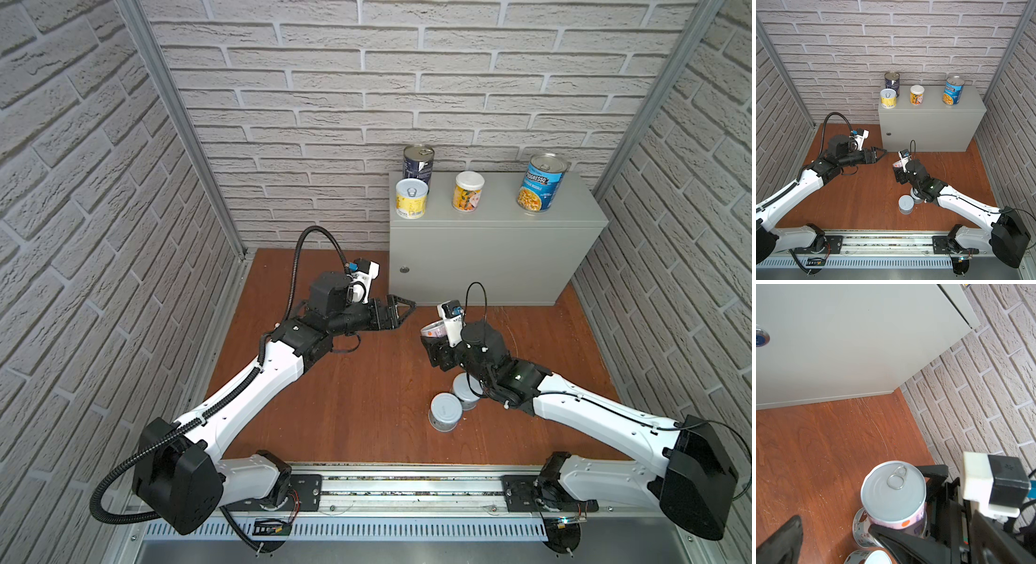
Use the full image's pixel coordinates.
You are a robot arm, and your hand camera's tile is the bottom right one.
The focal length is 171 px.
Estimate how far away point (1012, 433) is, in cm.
58.6
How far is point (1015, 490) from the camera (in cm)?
12.8
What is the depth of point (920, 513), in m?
0.18
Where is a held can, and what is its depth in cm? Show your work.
Pixel: (893, 494)
Endpoints: (886, 526), (900, 461)
Apparent span = sqrt((900 - 886)^2 + (526 - 461)^2) = 66 px
Actual span ≈ 7.4 cm
Distance = focal length * actual span / apparent span = 171 * 7.4 / 66 = 19.2 cm
